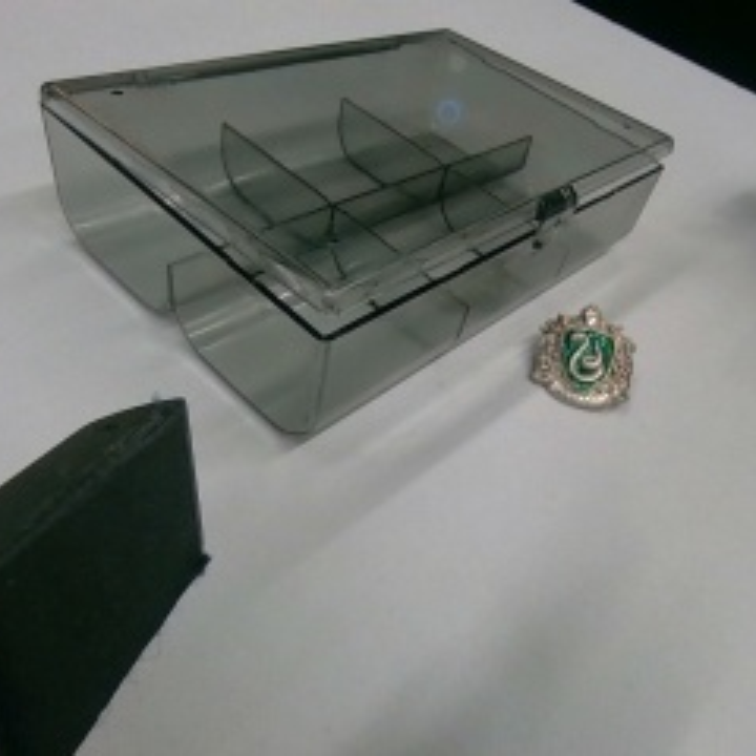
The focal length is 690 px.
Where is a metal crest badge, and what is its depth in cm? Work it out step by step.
Location: (584, 360)
Opposite edges: (538, 345), (630, 367)
Apparent size = √((630 - 538)² + (367 - 345)²) = 95 px
Actual size ≈ 3.3 cm
Distance from the camera = focal length × actual size / apparent size = 690 × 3.3 / 95 = 24.0 cm
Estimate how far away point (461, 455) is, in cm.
20.4
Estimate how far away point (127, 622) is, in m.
0.072
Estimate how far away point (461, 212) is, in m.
0.287
